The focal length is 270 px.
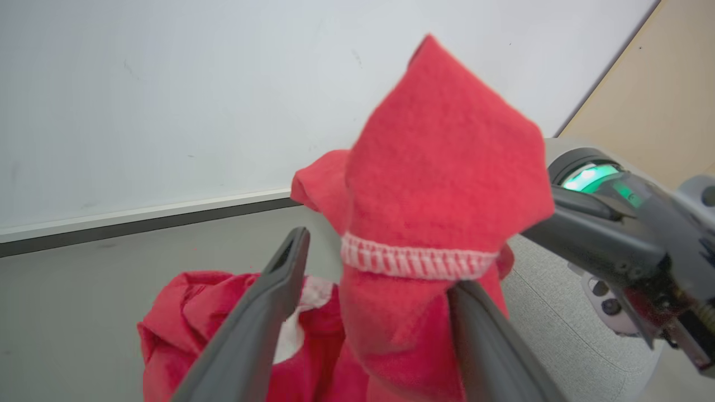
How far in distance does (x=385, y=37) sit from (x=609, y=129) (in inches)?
54.15

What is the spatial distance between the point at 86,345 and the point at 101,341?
2.3 cm

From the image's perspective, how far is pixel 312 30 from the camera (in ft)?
1.78

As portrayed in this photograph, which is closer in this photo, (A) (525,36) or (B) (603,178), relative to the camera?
(B) (603,178)

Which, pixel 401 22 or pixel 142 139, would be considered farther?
pixel 401 22

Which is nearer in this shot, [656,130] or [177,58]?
[177,58]

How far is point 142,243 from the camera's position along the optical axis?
24.93 inches

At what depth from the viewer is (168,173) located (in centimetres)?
58.9

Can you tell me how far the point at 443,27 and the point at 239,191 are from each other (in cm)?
68.1

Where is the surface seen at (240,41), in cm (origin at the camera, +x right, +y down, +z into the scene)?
(-21.5, -31.7, 49.2)

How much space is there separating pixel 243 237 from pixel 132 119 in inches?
13.99

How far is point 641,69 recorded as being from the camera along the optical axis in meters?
1.17

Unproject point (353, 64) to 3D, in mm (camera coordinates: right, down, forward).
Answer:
(-8, -351, 637)

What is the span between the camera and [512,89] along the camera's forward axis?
3.377 feet

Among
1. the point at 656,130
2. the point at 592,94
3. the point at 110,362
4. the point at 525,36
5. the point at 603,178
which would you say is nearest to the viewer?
the point at 603,178

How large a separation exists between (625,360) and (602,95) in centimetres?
151.3

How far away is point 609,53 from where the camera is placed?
1226 millimetres

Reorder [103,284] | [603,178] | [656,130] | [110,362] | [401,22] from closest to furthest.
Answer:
[603,178], [110,362], [103,284], [401,22], [656,130]

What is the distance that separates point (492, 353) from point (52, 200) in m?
0.77

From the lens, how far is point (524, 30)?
0.84 meters

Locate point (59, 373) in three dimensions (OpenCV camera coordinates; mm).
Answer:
(-498, 269, 421)

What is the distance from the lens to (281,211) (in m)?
0.83

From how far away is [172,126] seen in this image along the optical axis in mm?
530
